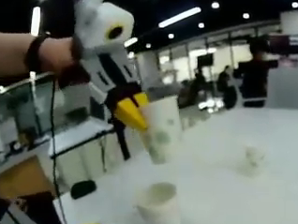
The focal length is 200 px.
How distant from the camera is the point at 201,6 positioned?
4425 millimetres

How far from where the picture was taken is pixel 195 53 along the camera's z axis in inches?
233.02

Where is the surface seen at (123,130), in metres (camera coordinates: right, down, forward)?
(-0.123, 0.084, 0.936)

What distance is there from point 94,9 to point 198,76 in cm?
589.6

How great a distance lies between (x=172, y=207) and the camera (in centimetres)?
27.7

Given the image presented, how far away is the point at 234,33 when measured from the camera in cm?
527.5

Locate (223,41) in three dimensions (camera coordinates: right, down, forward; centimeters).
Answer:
(210.0, -220.9, 551.8)

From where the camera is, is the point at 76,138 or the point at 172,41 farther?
the point at 172,41

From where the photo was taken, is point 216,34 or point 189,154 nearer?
point 189,154

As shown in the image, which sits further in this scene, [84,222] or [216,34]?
[216,34]

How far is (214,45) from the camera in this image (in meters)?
5.692

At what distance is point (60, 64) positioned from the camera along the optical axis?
27.4 cm

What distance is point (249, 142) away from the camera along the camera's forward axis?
2.118 feet

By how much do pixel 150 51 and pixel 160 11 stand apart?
1702 millimetres

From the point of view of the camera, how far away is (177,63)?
6.077m

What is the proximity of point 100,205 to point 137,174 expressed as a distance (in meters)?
0.175

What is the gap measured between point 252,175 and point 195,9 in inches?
186.43
